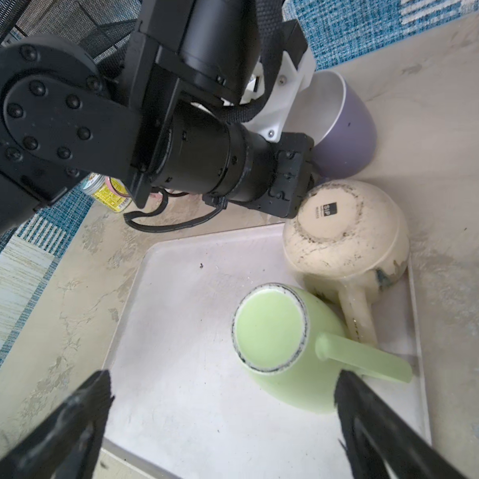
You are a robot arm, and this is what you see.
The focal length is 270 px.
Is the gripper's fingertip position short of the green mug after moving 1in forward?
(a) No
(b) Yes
b

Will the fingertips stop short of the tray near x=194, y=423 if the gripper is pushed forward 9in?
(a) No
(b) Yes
a

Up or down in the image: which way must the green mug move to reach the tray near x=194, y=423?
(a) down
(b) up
a

